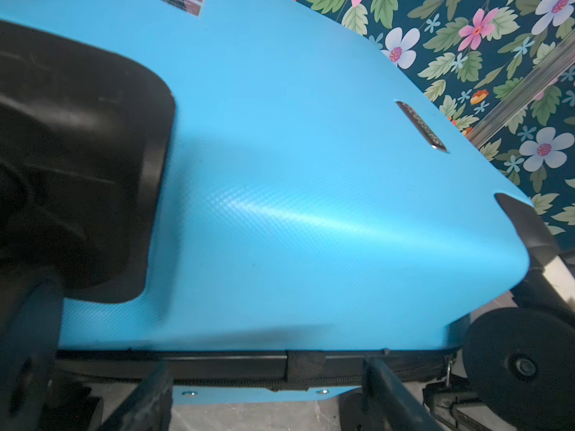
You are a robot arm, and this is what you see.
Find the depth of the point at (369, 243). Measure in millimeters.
I'd say 100 millimeters.
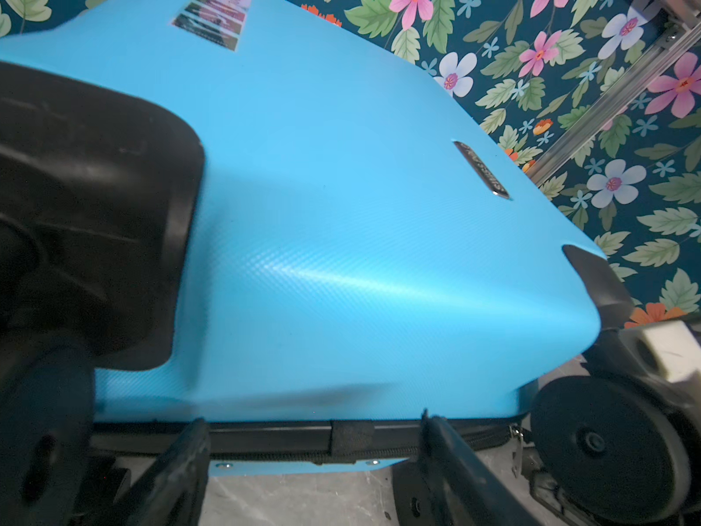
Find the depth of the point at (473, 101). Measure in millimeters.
I'd say 540 millimeters.
